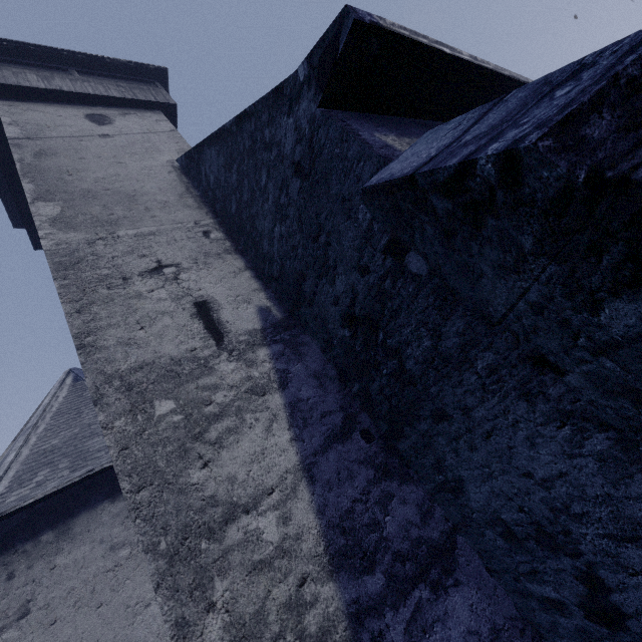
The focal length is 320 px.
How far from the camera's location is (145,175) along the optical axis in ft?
19.3

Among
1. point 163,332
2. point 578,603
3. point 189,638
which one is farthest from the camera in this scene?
point 163,332

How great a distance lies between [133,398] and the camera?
3184mm

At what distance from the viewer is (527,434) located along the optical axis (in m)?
2.32

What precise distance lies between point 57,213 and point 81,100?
170 inches

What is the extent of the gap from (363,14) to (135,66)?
874cm

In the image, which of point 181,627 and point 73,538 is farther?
point 73,538

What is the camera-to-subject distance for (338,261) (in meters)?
3.40

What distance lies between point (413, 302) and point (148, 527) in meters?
2.83

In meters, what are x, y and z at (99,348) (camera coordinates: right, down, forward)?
(-2.37, 0.30, 3.43)

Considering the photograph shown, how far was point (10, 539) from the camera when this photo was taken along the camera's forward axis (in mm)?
5238

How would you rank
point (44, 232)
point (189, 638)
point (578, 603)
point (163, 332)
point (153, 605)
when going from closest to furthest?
1. point (189, 638)
2. point (578, 603)
3. point (163, 332)
4. point (44, 232)
5. point (153, 605)

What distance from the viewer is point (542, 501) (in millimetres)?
2387

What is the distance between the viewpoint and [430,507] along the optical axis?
10.7 feet

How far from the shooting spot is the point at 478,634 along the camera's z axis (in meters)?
2.67

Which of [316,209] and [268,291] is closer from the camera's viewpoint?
[316,209]

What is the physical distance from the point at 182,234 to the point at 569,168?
510 centimetres

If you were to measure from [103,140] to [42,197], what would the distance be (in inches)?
89.2

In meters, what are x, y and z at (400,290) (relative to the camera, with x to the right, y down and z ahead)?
(0.71, -0.27, 2.85)

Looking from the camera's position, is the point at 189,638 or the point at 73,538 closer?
the point at 189,638

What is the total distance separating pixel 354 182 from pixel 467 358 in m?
1.81

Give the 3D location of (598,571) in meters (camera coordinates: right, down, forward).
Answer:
(1.91, 1.73, 2.21)

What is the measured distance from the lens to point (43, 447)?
6.66 m
